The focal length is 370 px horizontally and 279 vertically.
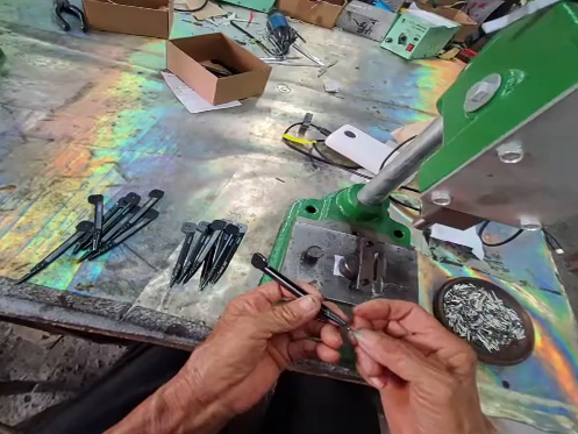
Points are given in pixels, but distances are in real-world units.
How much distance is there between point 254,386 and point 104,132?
0.448m

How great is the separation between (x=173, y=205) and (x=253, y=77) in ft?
1.047

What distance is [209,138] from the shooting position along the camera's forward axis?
0.533 meters

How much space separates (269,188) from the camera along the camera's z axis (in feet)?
1.671

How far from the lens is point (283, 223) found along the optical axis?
1.568 ft

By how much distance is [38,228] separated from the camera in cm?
39.4

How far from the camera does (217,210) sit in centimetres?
47.1

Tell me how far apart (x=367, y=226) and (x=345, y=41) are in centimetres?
65.6

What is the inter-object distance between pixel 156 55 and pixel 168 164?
1.078ft

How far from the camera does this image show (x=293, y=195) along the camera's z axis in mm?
512

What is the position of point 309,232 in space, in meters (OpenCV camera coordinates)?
(0.021, 0.022, 0.428)

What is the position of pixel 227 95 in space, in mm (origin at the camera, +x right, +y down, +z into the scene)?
(-101, -261, 556)

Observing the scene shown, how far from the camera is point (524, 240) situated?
593 millimetres

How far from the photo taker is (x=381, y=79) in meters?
0.753

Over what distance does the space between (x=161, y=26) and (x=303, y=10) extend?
1.158ft

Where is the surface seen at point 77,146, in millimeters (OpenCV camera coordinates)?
(-286, -125, 464)

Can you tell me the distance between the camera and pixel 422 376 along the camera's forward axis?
234mm
